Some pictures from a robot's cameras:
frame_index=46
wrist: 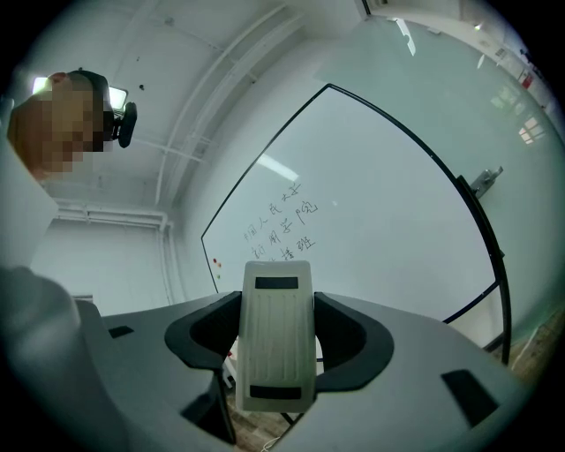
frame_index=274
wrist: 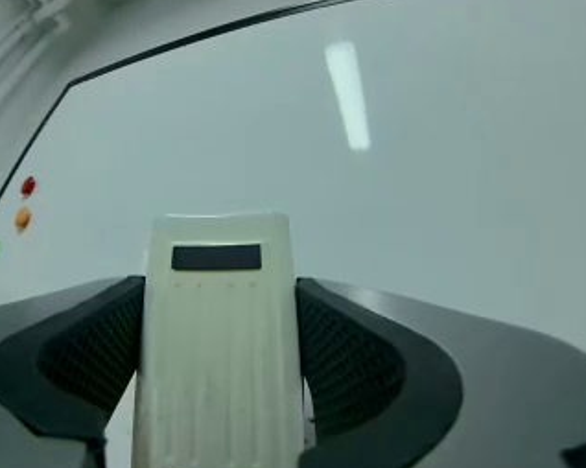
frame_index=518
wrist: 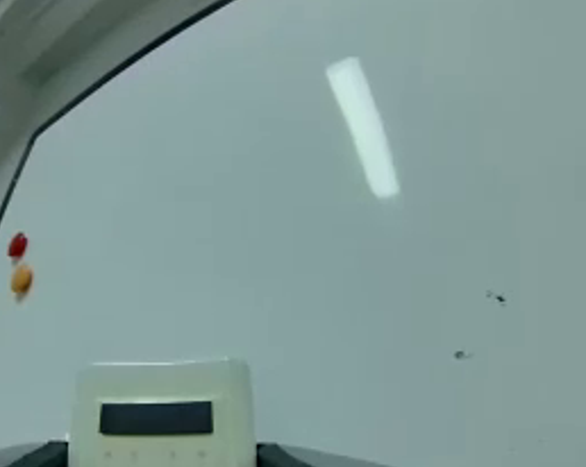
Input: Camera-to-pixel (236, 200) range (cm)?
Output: 18.9 cm
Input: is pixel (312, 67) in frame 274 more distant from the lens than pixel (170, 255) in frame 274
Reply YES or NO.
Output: YES
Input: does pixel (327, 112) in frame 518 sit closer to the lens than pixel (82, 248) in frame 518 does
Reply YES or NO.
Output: YES
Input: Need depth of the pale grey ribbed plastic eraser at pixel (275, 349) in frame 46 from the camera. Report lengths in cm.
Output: 6.7 cm
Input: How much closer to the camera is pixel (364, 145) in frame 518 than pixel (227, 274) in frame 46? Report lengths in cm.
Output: 54.3 cm
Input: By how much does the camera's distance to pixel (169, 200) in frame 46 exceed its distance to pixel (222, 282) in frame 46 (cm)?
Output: 140.0 cm
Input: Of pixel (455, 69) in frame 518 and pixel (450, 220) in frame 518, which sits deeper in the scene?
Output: Pixel (455, 69) in frame 518
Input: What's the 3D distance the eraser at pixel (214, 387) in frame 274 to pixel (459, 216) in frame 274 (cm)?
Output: 14.1 cm
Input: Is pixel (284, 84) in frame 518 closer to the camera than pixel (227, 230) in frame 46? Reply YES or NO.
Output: YES
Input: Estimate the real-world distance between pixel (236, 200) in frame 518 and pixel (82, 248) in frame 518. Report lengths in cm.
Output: 13.8 cm
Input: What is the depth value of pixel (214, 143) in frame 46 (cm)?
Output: 156.1 cm
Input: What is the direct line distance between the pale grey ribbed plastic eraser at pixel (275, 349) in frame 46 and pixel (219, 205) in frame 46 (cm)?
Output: 164.0 cm
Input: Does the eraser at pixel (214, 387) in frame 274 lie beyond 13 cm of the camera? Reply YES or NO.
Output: NO
